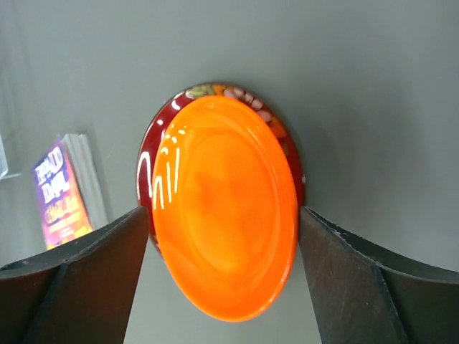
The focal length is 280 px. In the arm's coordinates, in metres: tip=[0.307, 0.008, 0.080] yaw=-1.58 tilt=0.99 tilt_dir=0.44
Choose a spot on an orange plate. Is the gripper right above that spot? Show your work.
Orange plate: at (226, 208)
Going straight down, the gripper lands at: (253, 205)
Offset right in the picture ≈ -0.021 m
Offset up in the picture ≈ -0.004 m
Picture right, in the arm's axes = (cos(yaw), sin(yaw)) = (cos(-1.58), sin(-1.58)) = (-0.009, -1.000)
Picture up, in the arm's axes = (-sin(yaw), cos(yaw)) = (1.000, -0.009)
Move = offset right · picture right + offset up · picture up = -0.021 · (-0.009, -1.000) + (-0.004) · (1.000, -0.009) = (-0.004, 0.021) m
Goal = tip + move = (0.307, 0.008) + (-0.004, 0.021) = (0.303, 0.029) m
Length of the move = √((-0.004)² + 0.021²) = 0.021 m
Lined up (within 0.02 m)? 0.021 ≥ 0.02, so no
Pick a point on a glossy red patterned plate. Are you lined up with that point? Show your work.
Glossy red patterned plate: at (146, 155)
Going straight down, the gripper lands at: (253, 205)
Offset right in the picture ≈ -0.100 m
Offset up in the picture ≈ 0.035 m
Picture right, in the arm's axes = (cos(yaw), sin(yaw)) = (cos(-1.58), sin(-1.58)) = (-0.009, -1.000)
Picture up, in the arm's axes = (-sin(yaw), cos(yaw)) = (1.000, -0.009)
Move = offset right · picture right + offset up · picture up = -0.100 · (-0.009, -1.000) + 0.035 · (1.000, -0.009) = (0.036, 0.100) m
Goal = tip + move = (0.307, 0.008) + (0.036, 0.100) = (0.343, 0.108) m
Length of the move = √(0.036² + 0.100²) = 0.106 m
Lined up (within 0.02 m)? 0.106 ≥ 0.02, so no
